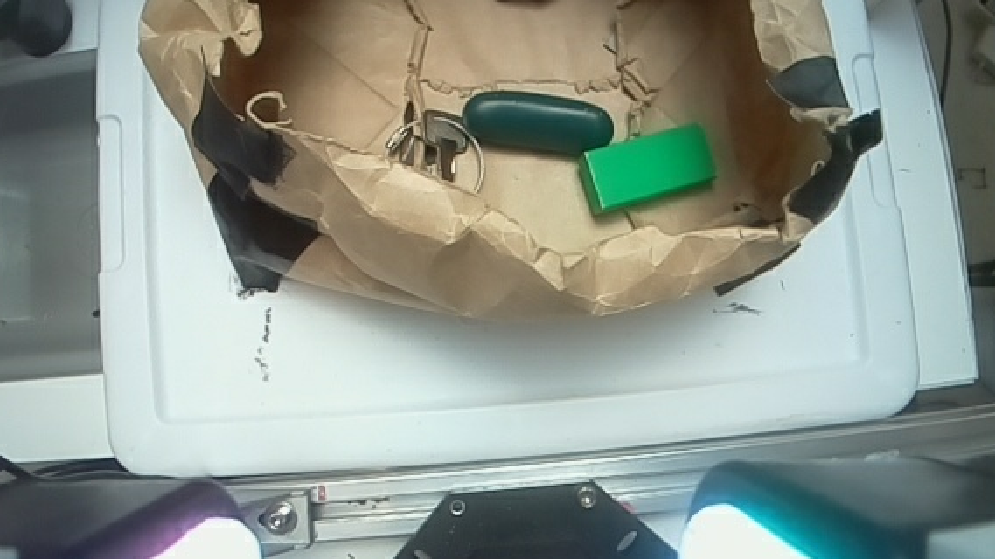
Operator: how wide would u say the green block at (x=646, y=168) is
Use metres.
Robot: 0.032 m
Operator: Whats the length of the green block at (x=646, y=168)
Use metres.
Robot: 0.064 m
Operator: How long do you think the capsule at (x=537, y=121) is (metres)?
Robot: 0.074 m
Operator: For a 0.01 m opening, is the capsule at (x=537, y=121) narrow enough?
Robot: no
